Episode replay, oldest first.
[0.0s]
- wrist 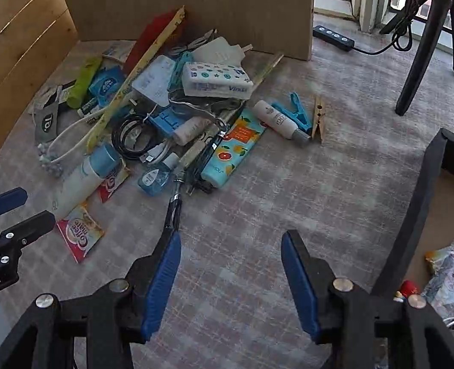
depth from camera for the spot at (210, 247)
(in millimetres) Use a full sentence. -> The camera sees the spot at (210, 247) at a depth of 255 millimeters.
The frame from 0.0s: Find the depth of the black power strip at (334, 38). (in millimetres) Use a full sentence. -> The z-distance from the camera to the black power strip at (334, 38) is 312 millimeters.
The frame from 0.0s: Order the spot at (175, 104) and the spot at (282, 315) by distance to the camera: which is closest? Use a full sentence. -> Looking at the spot at (175, 104) and the spot at (282, 315), the camera sits closer to the spot at (282, 315).
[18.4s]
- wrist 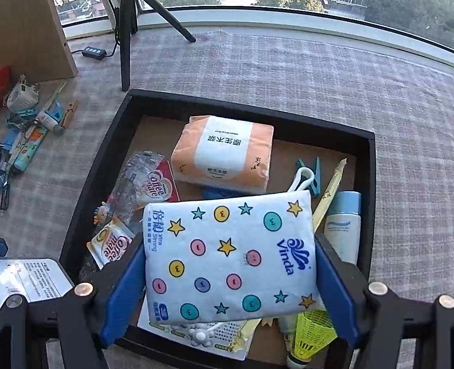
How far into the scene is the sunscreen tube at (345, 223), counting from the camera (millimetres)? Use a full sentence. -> The sunscreen tube at (345, 223) lies at roughly 275 millimeters from the camera.
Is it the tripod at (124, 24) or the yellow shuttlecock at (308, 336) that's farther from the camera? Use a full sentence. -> Of the two, the tripod at (124, 24) and the yellow shuttlecock at (308, 336), the farther is the tripod.
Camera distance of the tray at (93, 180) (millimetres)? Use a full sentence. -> Seen from the camera, the tray at (93, 180) lies at a depth of 301 millimeters.
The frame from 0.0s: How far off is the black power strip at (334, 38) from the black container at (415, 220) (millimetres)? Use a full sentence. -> The black power strip at (334, 38) lies at a distance from the black container at (415, 220) of about 274 millimeters.
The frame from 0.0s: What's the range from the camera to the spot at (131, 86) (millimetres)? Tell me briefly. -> The depth of the spot at (131, 86) is 318 millimeters.
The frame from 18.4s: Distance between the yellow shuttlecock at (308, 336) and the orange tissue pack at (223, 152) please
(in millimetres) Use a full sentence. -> The distance of the yellow shuttlecock at (308, 336) from the orange tissue pack at (223, 152) is about 218 millimeters.
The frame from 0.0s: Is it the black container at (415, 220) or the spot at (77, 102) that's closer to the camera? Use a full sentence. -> Checking the black container at (415, 220) against the spot at (77, 102), the one with less depth is the black container at (415, 220).
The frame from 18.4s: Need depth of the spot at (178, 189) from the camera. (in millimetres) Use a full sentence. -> Seen from the camera, the spot at (178, 189) lies at a depth of 336 millimeters.
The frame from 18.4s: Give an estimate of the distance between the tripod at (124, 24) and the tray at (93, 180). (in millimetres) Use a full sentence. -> The segment joining the tripod at (124, 24) and the tray at (93, 180) has a length of 242 millimeters.
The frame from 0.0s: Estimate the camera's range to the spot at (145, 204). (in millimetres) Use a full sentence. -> From where the picture was taken, the spot at (145, 204) is about 289 millimeters away.
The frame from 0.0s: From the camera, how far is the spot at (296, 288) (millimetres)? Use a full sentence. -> Seen from the camera, the spot at (296, 288) lies at a depth of 91 millimeters.
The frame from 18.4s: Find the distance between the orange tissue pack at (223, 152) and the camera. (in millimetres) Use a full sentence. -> The depth of the orange tissue pack at (223, 152) is 286 millimeters.
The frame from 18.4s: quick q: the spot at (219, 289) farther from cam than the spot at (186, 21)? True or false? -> false
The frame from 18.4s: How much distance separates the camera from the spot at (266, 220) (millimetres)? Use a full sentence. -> The camera sees the spot at (266, 220) at a depth of 104 millimeters.
